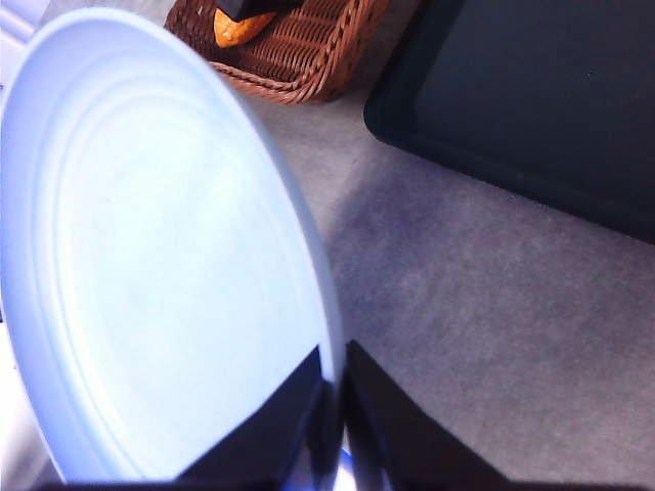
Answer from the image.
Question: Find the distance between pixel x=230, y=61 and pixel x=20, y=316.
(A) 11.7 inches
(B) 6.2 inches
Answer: A

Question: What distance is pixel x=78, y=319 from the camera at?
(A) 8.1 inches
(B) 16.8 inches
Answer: A

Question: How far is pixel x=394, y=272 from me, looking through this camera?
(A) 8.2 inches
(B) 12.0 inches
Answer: B

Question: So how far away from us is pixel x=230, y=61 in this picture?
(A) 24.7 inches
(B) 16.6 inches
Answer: B

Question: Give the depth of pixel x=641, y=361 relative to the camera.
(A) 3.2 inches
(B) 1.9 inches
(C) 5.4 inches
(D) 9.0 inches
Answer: D

